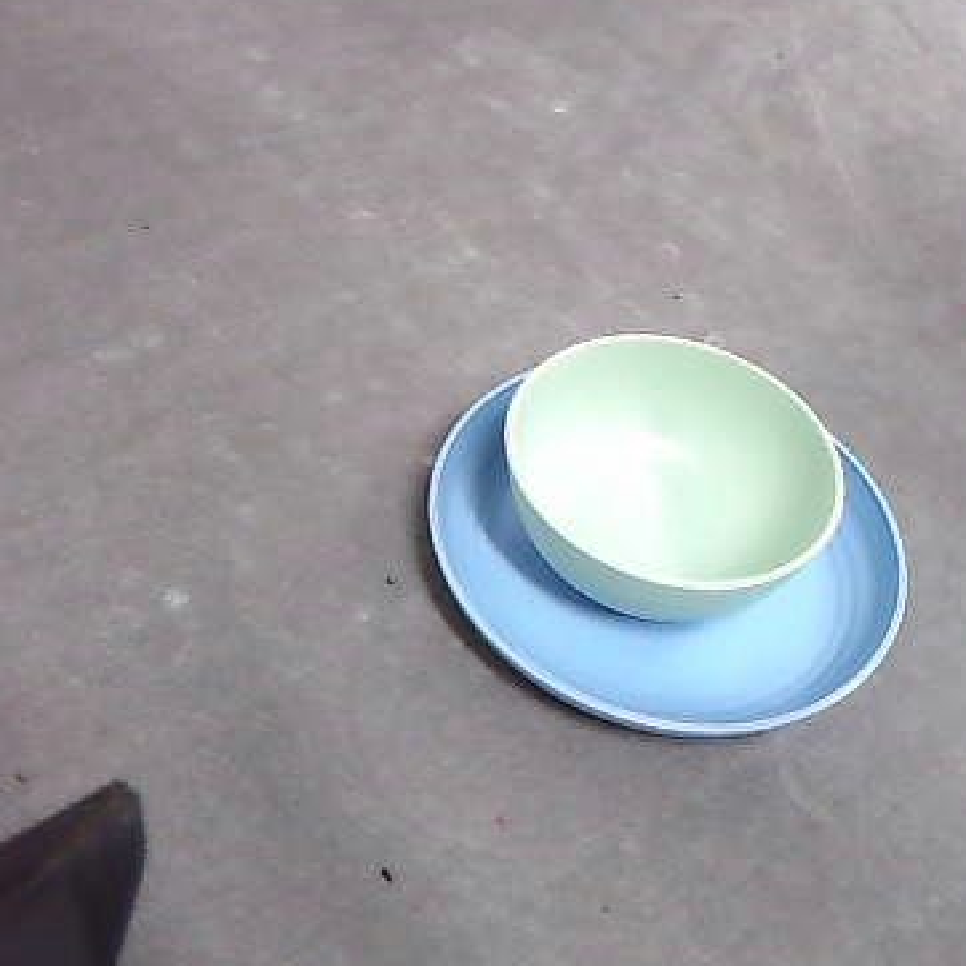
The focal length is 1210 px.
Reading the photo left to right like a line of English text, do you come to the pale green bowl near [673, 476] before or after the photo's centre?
After
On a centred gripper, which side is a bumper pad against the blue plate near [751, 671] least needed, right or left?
Left
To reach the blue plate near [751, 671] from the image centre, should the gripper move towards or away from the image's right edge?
Towards
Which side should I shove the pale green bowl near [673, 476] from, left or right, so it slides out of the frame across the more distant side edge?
Right
